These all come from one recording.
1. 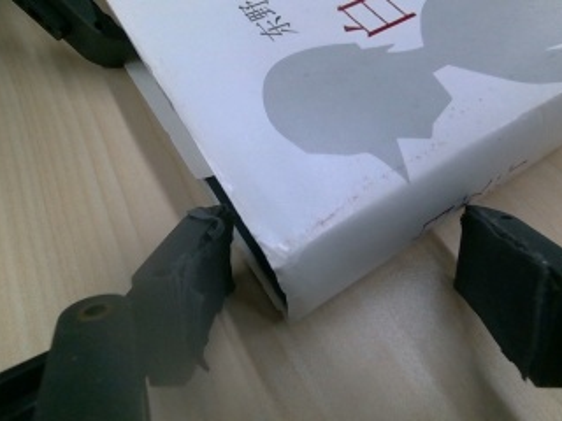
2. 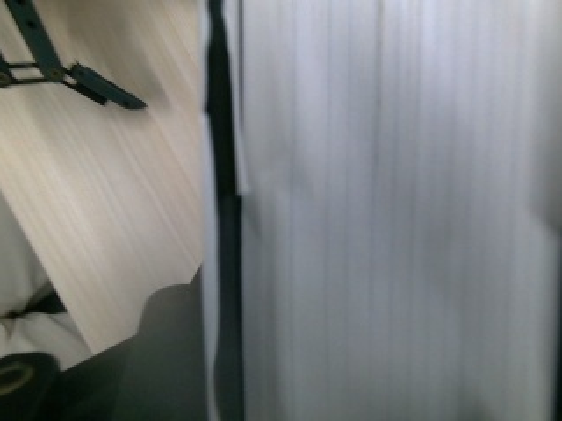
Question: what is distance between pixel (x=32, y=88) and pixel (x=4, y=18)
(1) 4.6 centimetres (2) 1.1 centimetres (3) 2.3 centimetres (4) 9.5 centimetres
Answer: 1

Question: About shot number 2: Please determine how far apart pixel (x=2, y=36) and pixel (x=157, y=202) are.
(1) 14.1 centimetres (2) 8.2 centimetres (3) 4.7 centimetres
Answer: 1

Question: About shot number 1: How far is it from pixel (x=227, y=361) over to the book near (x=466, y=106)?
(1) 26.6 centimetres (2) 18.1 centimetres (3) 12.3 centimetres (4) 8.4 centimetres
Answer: 4

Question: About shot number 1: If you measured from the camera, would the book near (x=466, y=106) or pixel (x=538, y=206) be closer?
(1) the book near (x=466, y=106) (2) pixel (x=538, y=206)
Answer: 1

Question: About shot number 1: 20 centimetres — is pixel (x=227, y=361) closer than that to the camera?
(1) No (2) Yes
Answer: 2

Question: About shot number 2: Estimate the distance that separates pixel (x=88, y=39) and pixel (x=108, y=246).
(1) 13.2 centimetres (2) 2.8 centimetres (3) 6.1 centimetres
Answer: 1

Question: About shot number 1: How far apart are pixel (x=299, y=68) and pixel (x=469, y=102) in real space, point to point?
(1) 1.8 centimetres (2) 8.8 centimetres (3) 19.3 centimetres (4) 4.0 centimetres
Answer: 4

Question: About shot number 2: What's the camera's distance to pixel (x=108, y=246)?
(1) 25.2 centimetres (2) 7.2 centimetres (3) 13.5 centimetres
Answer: 1

